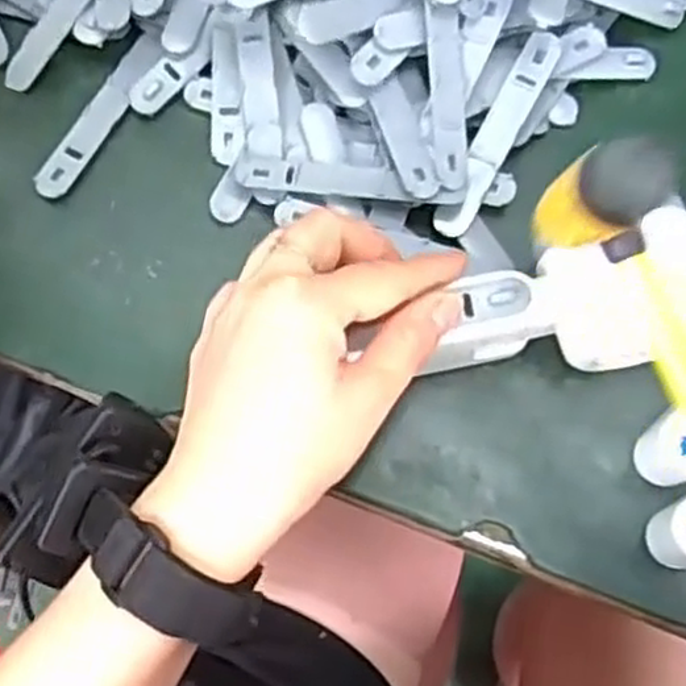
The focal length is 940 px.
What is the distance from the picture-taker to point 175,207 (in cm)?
40.9

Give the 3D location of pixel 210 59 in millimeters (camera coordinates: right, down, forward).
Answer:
(-59, -126, 423)

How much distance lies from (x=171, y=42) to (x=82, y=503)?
0.215m

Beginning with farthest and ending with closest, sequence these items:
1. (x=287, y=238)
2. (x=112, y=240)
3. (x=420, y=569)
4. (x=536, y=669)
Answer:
1. (x=536, y=669)
2. (x=420, y=569)
3. (x=112, y=240)
4. (x=287, y=238)

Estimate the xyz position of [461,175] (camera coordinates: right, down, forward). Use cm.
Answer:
(4.8, -6.7, 38.3)

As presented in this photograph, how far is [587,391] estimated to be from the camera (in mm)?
380

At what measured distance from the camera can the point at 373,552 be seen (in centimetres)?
52.5

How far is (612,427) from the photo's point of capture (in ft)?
1.224

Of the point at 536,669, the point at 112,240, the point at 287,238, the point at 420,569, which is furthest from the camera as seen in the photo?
the point at 536,669

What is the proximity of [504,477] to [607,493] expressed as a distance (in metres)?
0.040

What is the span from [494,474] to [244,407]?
0.119 m

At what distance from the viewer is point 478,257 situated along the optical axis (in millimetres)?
395

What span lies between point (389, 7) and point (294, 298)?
6.36 inches

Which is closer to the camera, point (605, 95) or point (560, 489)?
point (560, 489)

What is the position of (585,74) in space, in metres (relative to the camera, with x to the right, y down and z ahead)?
(0.105, -0.116, 0.416)

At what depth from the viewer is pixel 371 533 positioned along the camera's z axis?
20.67 inches

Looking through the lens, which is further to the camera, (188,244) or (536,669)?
(536,669)

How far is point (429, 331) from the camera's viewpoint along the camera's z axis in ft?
1.075

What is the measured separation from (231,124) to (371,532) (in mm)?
239

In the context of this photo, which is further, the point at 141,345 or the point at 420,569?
the point at 420,569

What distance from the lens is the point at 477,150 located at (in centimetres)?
39.7

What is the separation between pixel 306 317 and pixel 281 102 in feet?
0.474

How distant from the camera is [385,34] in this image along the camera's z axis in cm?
39.2
